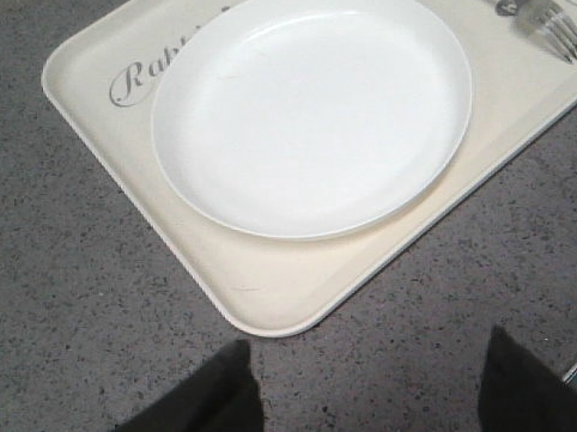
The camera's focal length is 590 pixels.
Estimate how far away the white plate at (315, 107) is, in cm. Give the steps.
True span ≈ 18.2 cm
Opposite edges: (152, 113), (469, 113)
Span in the image = 469 - 152 = 317 px
Depth = focal length · true span / span in the image = 590 · 18.2 / 317 = 33.9 cm
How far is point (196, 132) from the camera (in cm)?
35.2
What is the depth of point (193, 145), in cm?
34.7
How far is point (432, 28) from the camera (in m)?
0.354
